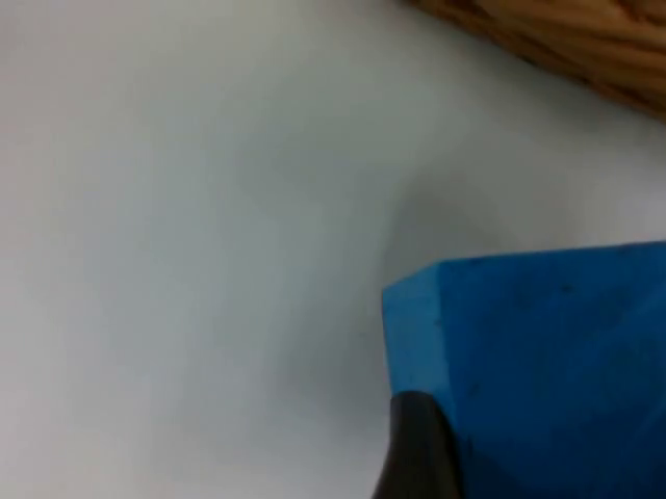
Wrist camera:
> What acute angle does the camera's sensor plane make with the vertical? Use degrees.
82
